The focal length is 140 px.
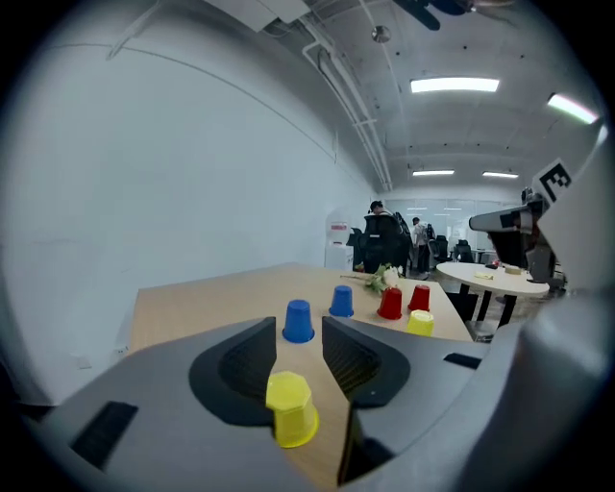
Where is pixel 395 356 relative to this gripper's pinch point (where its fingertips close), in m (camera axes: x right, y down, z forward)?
(0.033, -0.003, -0.060)

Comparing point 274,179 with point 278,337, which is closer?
point 278,337

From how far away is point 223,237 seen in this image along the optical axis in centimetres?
80.1

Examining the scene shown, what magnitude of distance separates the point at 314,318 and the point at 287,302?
0.129 meters

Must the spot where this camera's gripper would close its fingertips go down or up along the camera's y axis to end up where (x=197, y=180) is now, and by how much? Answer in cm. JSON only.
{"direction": "up", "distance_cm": 41.7}

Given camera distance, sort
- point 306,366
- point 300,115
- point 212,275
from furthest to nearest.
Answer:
1. point 300,115
2. point 212,275
3. point 306,366

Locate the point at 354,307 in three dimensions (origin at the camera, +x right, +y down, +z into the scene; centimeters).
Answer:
(15.9, 19.7, 43.3)

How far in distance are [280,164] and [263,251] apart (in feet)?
2.482

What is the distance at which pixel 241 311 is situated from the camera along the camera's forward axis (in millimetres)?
387

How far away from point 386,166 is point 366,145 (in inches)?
41.90

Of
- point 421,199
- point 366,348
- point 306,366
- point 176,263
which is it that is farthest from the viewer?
point 421,199

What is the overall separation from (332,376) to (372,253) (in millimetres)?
1162

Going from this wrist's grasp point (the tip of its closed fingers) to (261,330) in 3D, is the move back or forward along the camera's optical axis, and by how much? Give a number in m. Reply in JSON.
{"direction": "back", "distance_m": 0.028}

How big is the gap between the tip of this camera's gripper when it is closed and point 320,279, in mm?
649

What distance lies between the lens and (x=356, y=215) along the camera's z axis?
2915 millimetres

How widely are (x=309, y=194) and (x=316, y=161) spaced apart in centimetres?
49.0

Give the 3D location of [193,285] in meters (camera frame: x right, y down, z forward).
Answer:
(-0.505, 0.181, 0.552)

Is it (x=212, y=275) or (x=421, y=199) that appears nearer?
(x=212, y=275)

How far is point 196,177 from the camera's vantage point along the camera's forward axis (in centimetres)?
64.2

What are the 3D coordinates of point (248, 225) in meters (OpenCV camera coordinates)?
(-0.382, -0.142, 0.940)

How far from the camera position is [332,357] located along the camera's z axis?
89 mm

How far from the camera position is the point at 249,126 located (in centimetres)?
86.1

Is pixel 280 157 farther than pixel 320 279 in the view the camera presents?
Yes

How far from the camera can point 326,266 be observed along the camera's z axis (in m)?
1.903

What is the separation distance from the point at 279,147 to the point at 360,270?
2115 millimetres

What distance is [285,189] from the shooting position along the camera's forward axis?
4.019ft

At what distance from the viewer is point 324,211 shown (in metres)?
1.795
